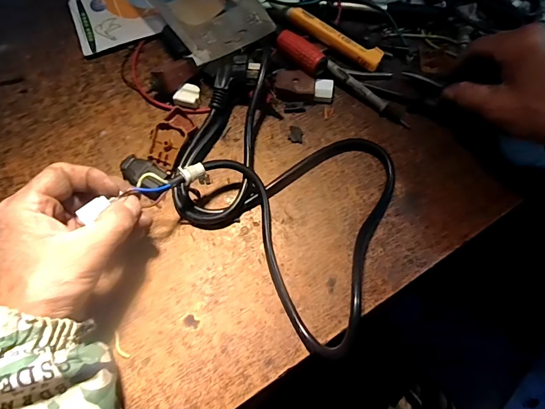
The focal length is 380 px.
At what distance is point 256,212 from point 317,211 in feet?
0.184

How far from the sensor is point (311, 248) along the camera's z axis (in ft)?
1.088

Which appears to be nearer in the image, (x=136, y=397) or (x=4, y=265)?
(x=4, y=265)

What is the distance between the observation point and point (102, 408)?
0.239 metres

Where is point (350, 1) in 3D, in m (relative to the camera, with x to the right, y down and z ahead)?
(0.086, -0.223, 0.413)

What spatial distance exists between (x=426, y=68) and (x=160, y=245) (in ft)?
1.068

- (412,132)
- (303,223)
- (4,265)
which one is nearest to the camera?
(4,265)

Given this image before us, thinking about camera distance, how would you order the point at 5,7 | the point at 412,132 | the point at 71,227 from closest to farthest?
the point at 71,227 → the point at 412,132 → the point at 5,7

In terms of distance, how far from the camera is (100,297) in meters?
0.310

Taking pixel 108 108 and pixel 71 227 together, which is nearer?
pixel 71 227

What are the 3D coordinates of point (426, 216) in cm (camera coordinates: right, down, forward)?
(14.2, 1.1, 34.5)

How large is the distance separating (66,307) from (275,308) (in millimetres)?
154

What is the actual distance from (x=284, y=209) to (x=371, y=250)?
86 millimetres

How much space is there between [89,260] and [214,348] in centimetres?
12.2

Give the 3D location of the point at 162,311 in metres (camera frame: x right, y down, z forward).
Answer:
(-0.091, 0.089, 0.313)

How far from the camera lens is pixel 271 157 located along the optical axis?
36.4cm

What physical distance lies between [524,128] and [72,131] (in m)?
0.404

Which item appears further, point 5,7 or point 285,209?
point 5,7

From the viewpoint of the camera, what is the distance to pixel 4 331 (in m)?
0.224

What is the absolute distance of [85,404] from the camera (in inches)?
9.14

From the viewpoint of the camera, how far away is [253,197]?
34.7 centimetres

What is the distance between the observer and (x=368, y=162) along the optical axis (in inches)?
14.31

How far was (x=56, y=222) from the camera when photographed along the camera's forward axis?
0.258m
